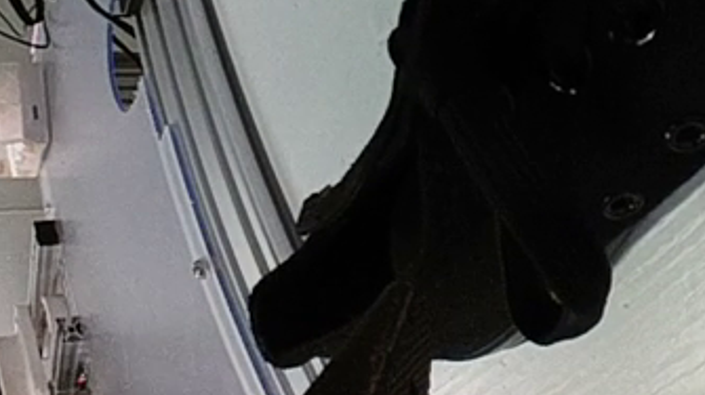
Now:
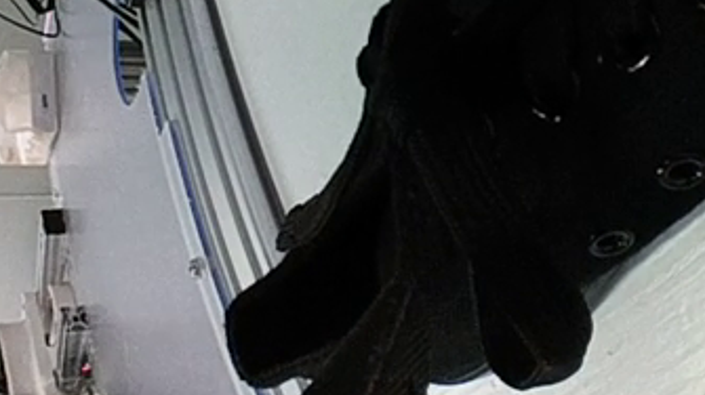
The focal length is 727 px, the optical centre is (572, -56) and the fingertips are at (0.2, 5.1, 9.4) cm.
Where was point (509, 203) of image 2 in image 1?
[530, 170]
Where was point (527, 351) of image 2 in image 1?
[553, 304]
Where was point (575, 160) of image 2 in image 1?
[590, 128]
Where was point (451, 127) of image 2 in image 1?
[473, 103]
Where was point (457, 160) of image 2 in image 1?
[480, 133]
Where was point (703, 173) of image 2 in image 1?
out of view
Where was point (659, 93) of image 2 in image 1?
[666, 64]
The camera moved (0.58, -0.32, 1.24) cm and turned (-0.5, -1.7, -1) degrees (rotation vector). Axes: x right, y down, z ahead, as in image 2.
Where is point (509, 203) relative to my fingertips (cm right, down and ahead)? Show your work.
Match in image 1: (530, 170)
Lens distortion: too large to triangulate
Depth by eye ~ 11.2 cm
Right of the camera ~ -1.0 cm
Down from the camera ~ 4.2 cm
From the fingertips = (right, down, depth) - fingertips = (-1.0, 4.2, 11.2) - (0.2, 5.1, 9.4) = (-1.2, -0.9, 1.8) cm
Between the fingers? no
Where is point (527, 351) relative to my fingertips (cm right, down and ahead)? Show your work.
Match in image 1: (553, 304)
Lens distortion: too large to triangulate
Depth by eye ~ 9.6 cm
Right of the camera ~ -0.7 cm
Down from the camera ~ 6.0 cm
From the fingertips = (right, down, depth) - fingertips = (-0.7, 6.0, 9.6) - (0.2, 5.1, 9.4) = (-0.9, 0.9, 0.2) cm
Between the fingers? yes
